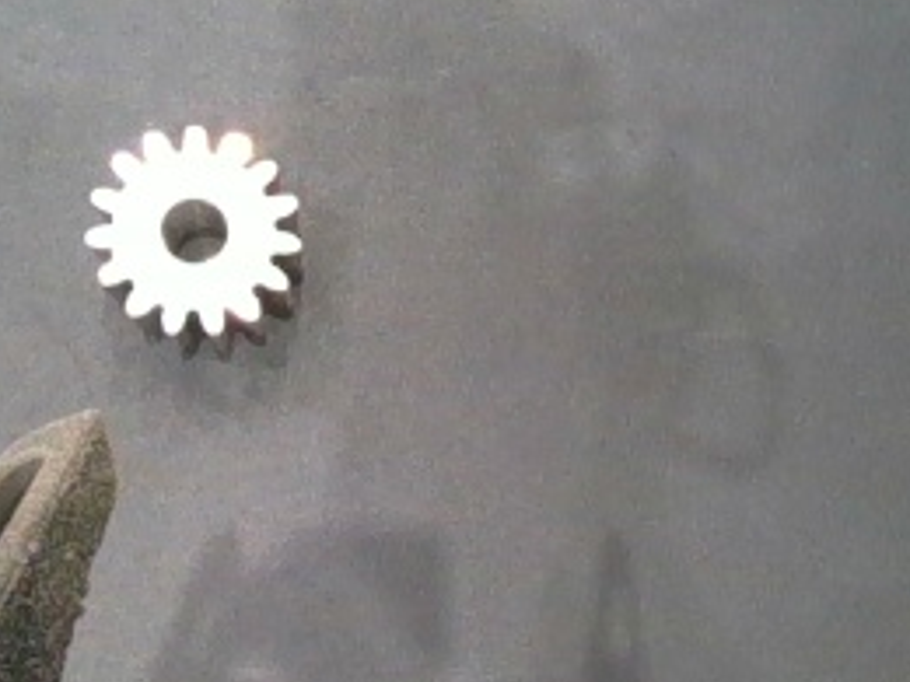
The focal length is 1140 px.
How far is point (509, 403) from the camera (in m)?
0.307
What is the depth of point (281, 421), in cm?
30.0
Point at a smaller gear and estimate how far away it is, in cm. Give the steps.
Location: (194, 239)
Edge pixels: (186, 331), (200, 126)
Apparent size = sqrt((200 - 186)^2 + (331 - 126)^2) = 205 px
True size ≈ 4.9 cm
Distance from the camera = focal length * true size / apparent size = 1140 * 4.9 / 205 = 27.2 cm
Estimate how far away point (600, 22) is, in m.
0.312
